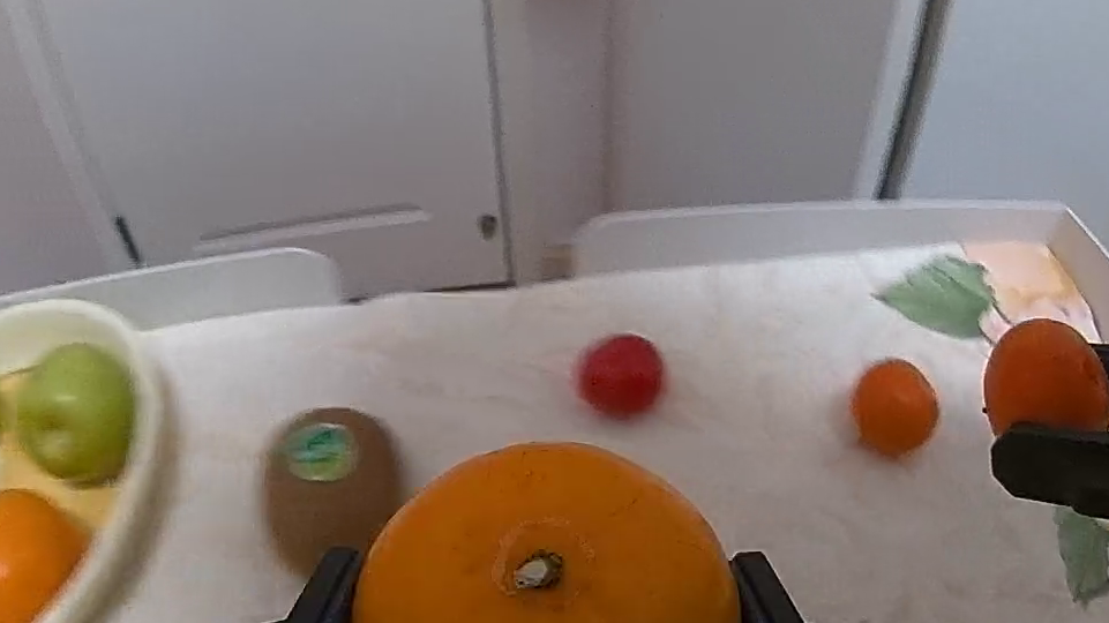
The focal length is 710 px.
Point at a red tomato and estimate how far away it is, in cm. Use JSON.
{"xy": [620, 375], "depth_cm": 25.2}
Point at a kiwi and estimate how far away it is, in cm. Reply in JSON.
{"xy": [331, 463], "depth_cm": 21.1}
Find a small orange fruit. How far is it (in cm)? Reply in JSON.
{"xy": [1043, 375], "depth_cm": 14.3}
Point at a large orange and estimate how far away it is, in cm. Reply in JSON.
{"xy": [549, 603], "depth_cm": 8.5}
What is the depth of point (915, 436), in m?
0.234
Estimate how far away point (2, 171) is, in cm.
85.8
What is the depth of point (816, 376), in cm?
27.6
